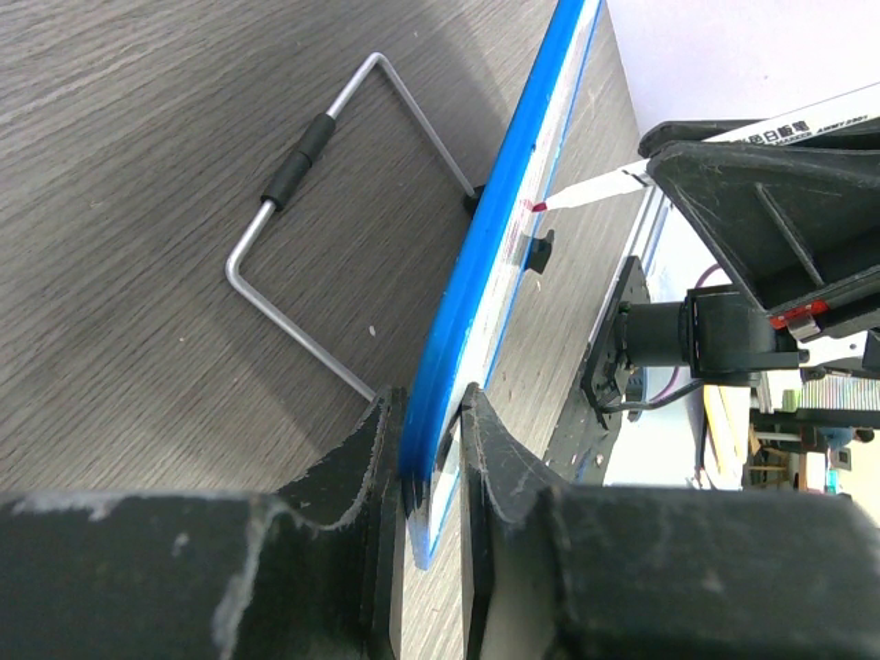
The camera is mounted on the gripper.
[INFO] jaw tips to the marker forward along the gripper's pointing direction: 0.087 meters.
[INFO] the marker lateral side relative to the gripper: Right.
